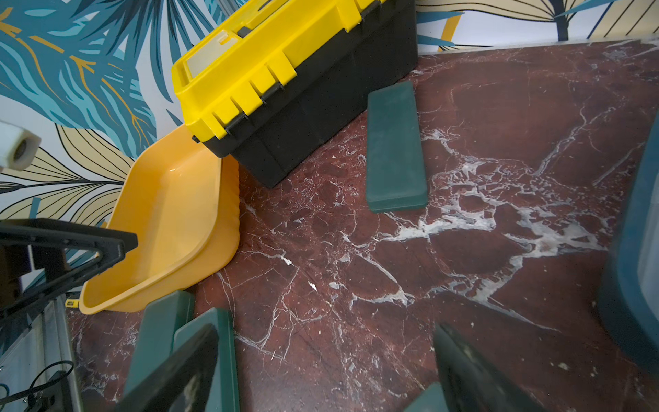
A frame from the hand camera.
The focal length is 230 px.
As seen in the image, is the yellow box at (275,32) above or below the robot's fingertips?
above
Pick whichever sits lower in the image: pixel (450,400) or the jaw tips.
pixel (450,400)
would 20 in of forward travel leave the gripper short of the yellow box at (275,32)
no
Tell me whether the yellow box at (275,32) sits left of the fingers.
yes
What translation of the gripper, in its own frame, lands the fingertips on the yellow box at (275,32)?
left 2.3 in; up 5.2 in; forward 10.1 in
